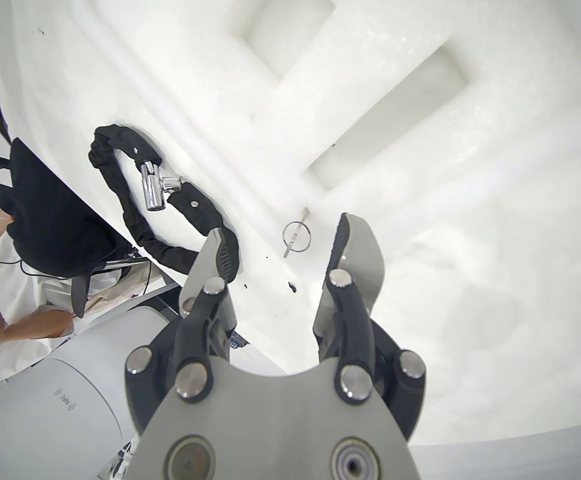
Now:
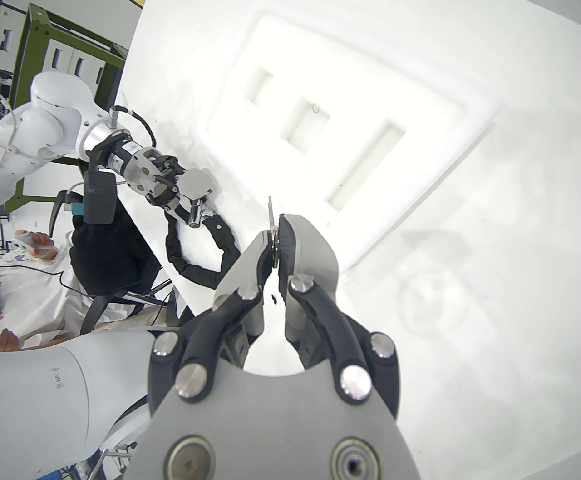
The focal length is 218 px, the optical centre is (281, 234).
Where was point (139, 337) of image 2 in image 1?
[137, 317]
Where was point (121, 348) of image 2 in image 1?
[122, 338]
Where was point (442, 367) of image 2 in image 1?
[505, 359]
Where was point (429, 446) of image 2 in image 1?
[469, 410]
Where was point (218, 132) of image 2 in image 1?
[145, 37]
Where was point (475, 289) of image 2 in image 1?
[577, 290]
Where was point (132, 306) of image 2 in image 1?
[119, 271]
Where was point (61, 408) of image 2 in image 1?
[83, 425]
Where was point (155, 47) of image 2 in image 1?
out of view
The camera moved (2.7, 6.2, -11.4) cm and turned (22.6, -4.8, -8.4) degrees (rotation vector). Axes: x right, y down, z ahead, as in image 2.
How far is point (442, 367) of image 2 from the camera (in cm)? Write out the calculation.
Same point in image 1: (505, 359)
Lens distortion: too large to triangulate
Depth by eye ≈ 21.3 cm
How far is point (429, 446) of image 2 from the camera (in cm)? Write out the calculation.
Same point in image 1: (469, 410)
Lens distortion: too large to triangulate
Depth by eye ≈ 22.1 cm
